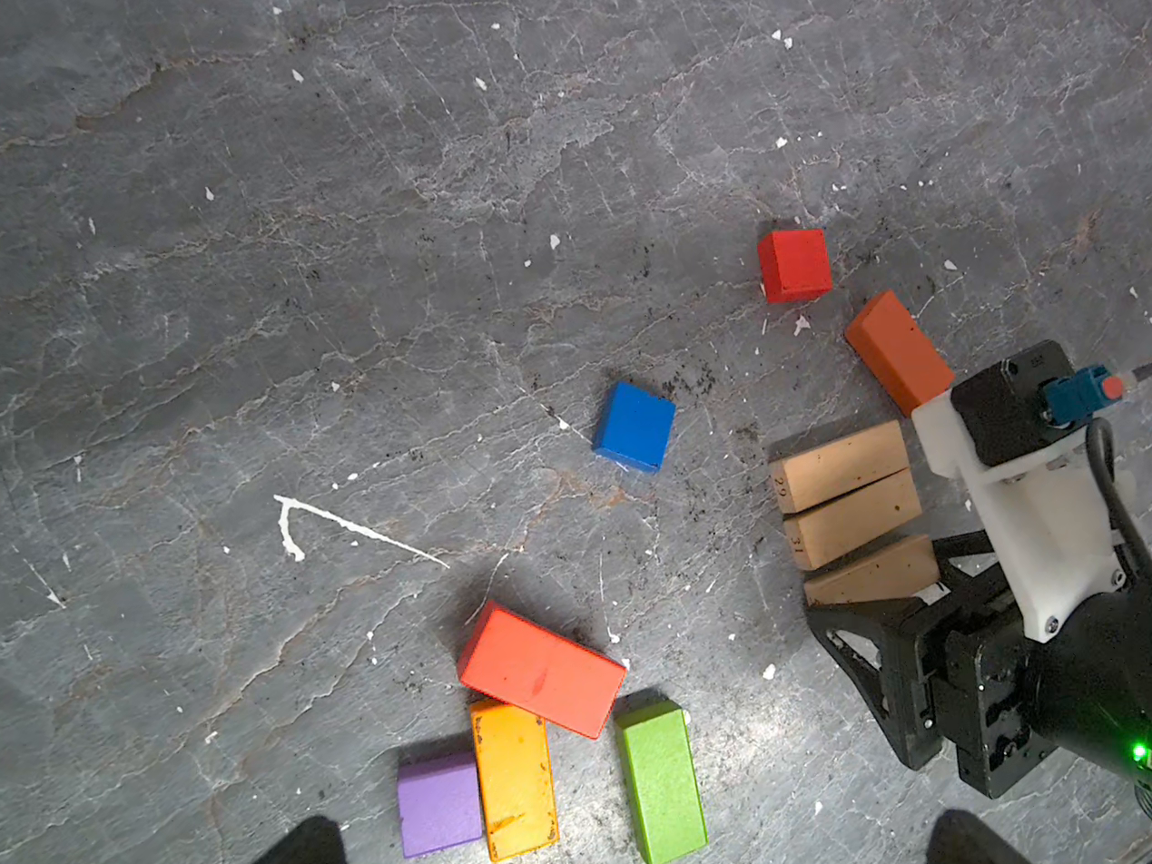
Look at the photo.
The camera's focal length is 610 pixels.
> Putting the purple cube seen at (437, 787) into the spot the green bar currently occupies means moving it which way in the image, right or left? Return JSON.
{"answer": "right"}
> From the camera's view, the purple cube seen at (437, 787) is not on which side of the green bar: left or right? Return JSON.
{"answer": "right"}
